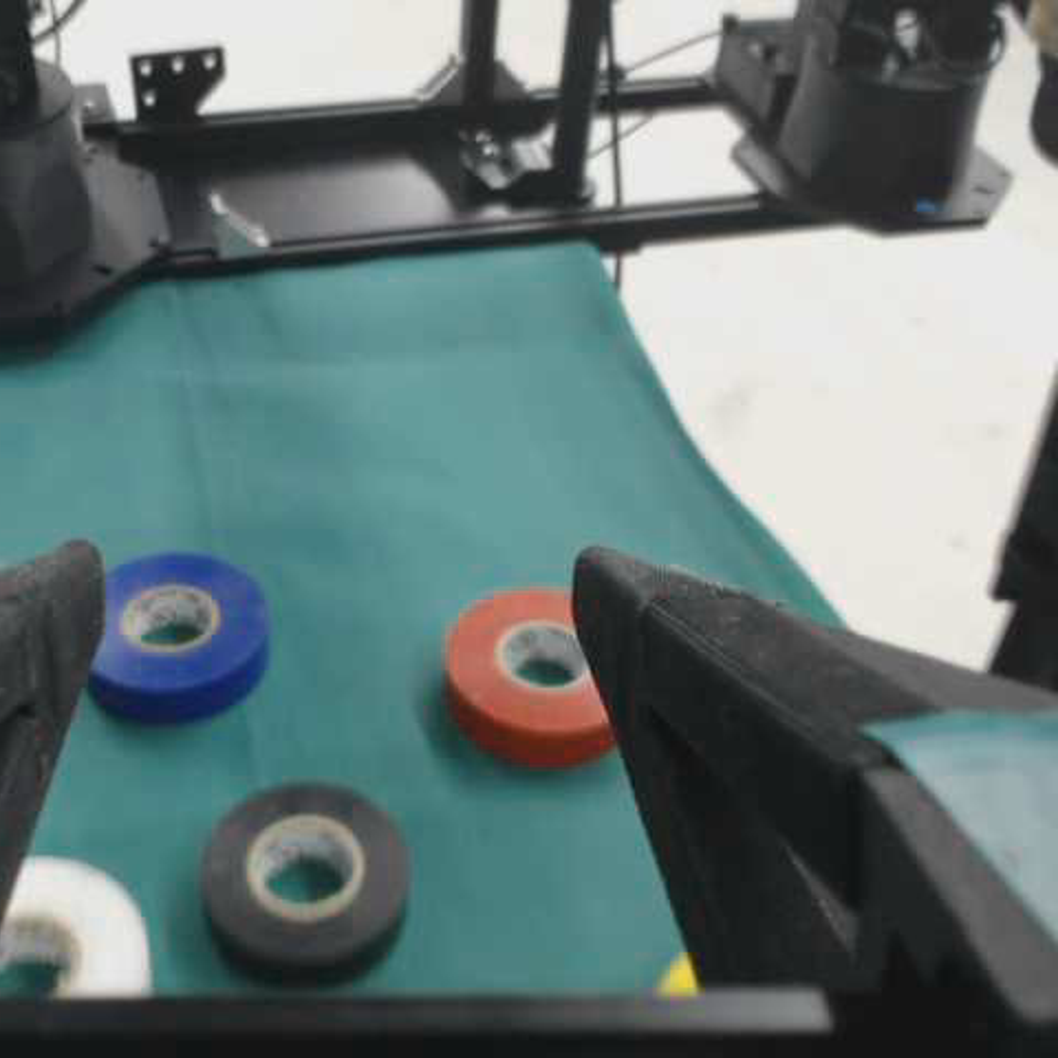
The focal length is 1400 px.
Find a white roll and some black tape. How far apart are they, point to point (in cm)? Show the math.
White roll: pixel (71, 920), depth ≈ 42.9 cm
Black tape: pixel (325, 948), depth ≈ 42.5 cm
Offset across the image ≈ 7.8 cm
Depth offset = 42.9 − 42.5 = 0.4 cm
Straight-line distance = √(offset across the image² + depth offset²) = √(7.8² + 0.4²) = 7.8 cm
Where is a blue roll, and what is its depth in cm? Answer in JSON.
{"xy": [184, 651], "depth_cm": 52.1}
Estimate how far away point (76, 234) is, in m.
0.737
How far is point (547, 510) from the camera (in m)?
0.616
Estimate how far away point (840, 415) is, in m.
2.058
